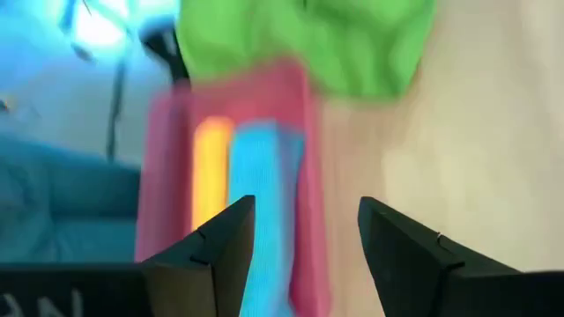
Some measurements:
(1) Which object has the greater depth, the spot at pixel (305, 244) or the spot at pixel (22, 143)?
Solution: The spot at pixel (22, 143).
(2) Which is more close to camera, the spot at pixel (384, 69) or the spot at pixel (32, 118)?
Solution: The spot at pixel (384, 69).
(3) Need depth of the spot at pixel (147, 291) from the camera.
Solution: 35 mm.
(4) Depth estimate for the spot at pixel (297, 169), please.
Solution: 298 mm.
(5) What distance is the spot at pixel (305, 27) from the camera at?
Solution: 325 mm.
(6) For the log: distance between the spot at pixel (305, 244) and the spot at pixel (297, 169)?
Solution: 75 mm.
(7) What is the direct line distance between the spot at pixel (384, 69) and the spot at pixel (305, 27)?
Solution: 104 mm.
